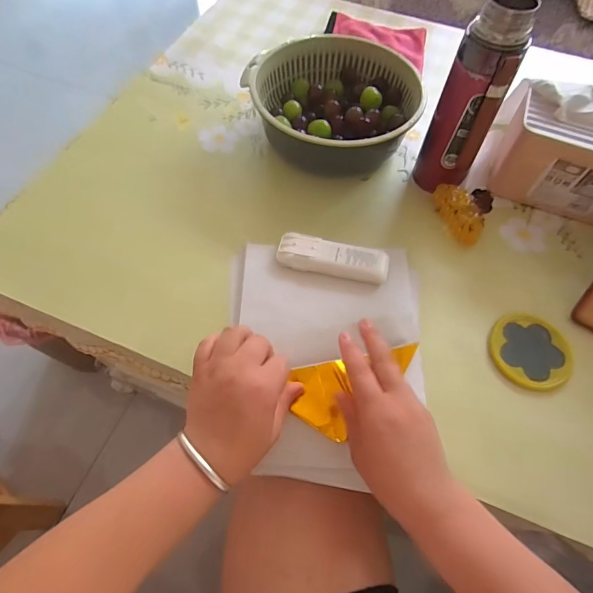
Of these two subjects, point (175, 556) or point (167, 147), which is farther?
point (175, 556)

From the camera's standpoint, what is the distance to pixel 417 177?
0.543 metres

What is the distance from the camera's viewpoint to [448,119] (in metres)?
0.461

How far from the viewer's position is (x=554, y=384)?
0.410 meters

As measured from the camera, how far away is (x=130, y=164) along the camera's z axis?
533mm

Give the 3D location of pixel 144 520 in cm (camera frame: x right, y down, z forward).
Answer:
(-11.1, 16.4, 29.4)

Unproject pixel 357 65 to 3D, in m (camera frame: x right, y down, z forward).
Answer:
(0.090, -0.339, 0.590)

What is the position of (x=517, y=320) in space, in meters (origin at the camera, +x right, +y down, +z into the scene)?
(0.242, 0.027, 0.438)

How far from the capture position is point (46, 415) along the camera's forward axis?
0.931 metres

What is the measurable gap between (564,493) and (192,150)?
1.913ft

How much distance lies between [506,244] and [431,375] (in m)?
0.209

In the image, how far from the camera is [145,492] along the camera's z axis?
0.301 metres

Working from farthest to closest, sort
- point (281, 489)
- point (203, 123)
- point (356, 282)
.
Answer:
1. point (203, 123)
2. point (356, 282)
3. point (281, 489)

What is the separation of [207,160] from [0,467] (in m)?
0.821

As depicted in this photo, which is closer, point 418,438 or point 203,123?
point 418,438

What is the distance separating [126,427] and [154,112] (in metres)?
0.639

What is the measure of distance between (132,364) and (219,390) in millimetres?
177

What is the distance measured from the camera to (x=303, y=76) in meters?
0.600

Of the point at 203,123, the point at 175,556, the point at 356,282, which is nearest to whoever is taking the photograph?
the point at 356,282

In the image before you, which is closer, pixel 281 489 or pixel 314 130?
pixel 281 489

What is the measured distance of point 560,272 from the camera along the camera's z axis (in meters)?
0.482

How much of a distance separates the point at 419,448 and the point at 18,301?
447 mm

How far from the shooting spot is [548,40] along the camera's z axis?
3.390 ft
